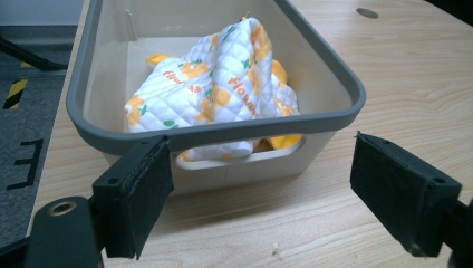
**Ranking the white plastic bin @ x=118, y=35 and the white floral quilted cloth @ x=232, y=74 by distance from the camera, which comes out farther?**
the white plastic bin

